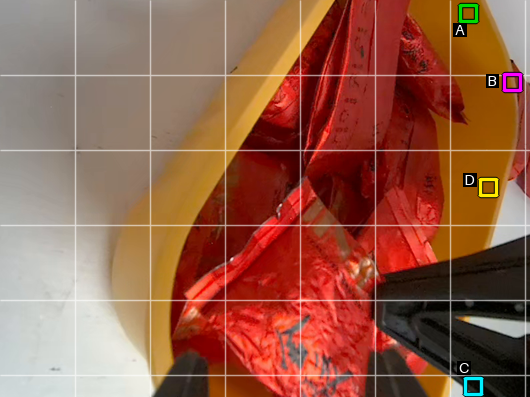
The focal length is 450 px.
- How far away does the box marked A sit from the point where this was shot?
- ~9.8 inches
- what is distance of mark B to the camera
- ~10.5 inches
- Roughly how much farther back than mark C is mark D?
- ~3.5 inches
